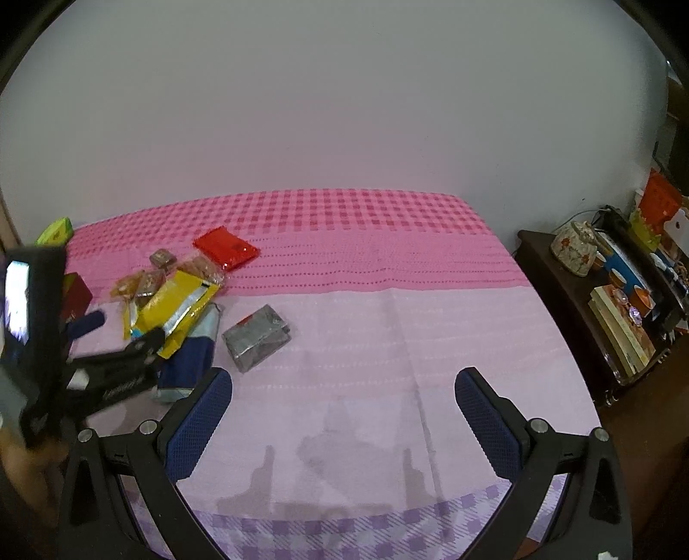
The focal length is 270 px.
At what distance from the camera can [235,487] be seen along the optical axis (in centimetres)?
16.0

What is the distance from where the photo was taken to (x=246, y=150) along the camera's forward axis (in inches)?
17.22

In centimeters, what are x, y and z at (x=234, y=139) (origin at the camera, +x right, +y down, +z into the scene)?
(-21.0, -29.4, 41.7)

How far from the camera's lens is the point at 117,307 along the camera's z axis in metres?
0.278

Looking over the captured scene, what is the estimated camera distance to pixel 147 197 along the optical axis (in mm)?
461

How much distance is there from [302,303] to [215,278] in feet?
0.380

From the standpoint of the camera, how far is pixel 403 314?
29.6 cm

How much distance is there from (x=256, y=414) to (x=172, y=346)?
0.361 ft

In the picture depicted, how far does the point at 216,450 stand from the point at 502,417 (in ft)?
0.718

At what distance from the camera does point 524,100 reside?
1.185 ft

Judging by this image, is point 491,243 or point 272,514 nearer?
point 272,514

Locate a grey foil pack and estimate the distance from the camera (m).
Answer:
(256, 338), 0.234 m

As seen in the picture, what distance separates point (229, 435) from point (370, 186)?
1.642ft

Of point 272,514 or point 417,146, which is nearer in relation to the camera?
point 272,514

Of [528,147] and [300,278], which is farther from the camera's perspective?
[528,147]

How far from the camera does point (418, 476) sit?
0.174 meters

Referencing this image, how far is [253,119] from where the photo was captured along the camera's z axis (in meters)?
0.395

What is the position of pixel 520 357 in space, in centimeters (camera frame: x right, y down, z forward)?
(20.9, 7.7, 25.5)
